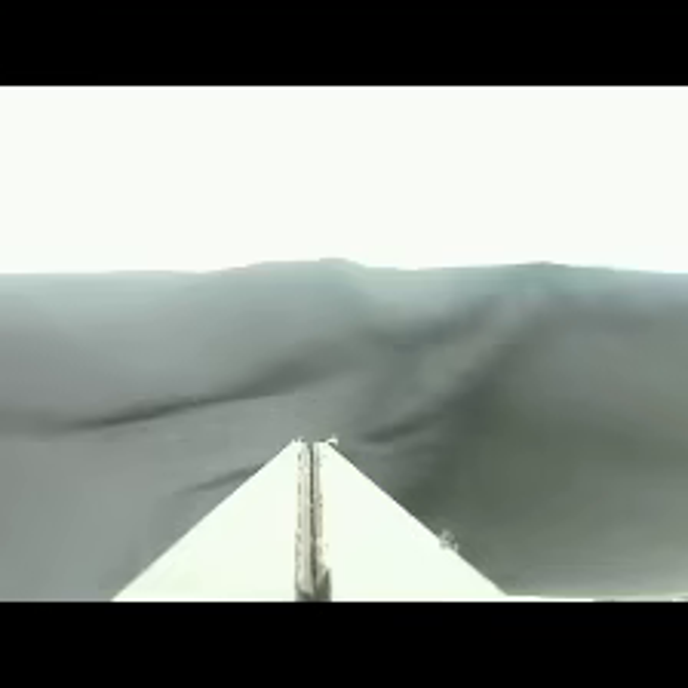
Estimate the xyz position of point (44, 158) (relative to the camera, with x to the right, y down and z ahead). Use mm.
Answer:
(-95, -68, 253)

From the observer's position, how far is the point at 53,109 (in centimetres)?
25.1

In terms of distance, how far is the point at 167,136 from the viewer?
28.2 centimetres

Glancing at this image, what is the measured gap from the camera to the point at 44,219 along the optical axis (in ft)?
0.847

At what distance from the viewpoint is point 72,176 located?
0.856 ft

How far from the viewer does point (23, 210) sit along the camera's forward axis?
9.96 inches

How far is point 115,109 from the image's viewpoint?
0.265 metres

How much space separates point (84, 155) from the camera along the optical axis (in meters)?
0.262

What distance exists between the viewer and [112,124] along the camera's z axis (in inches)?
10.48

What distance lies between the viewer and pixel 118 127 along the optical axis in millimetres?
268

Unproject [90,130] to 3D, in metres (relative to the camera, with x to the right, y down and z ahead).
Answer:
(-0.081, -0.080, 0.261)
